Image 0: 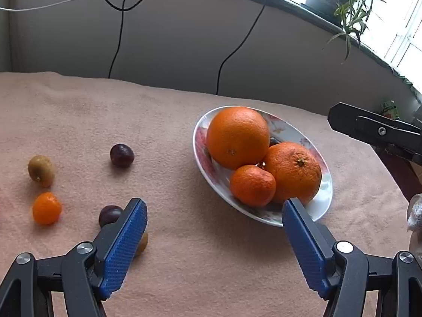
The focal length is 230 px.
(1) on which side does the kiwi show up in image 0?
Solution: Left.
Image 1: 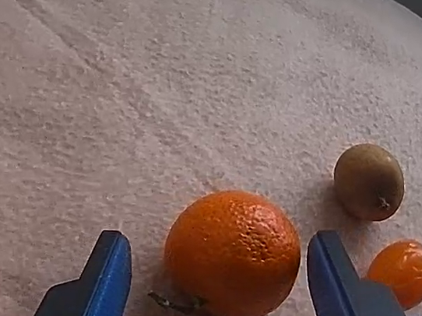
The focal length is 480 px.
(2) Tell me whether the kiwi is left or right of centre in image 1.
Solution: Right.
